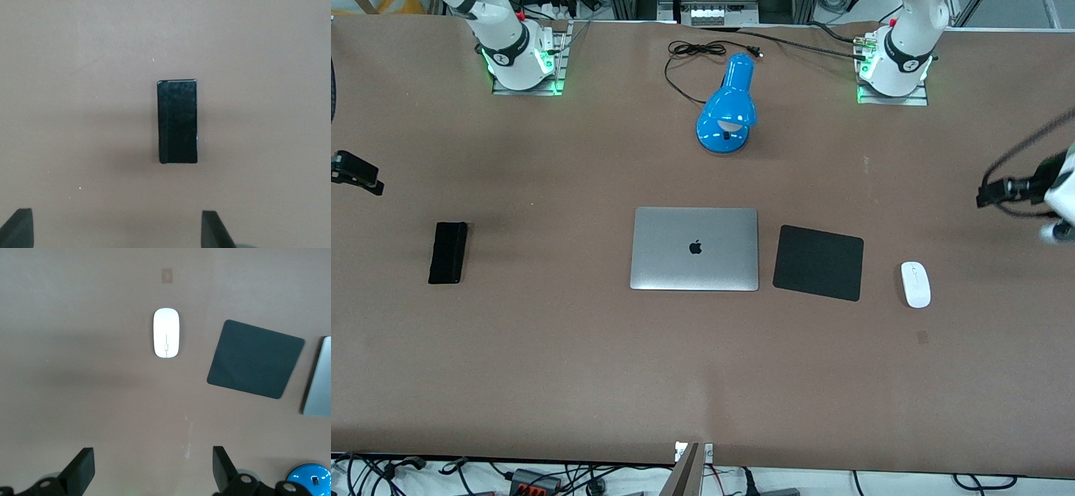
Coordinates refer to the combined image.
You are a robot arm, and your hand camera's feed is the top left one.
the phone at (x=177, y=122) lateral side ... right
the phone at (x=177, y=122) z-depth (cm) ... 53
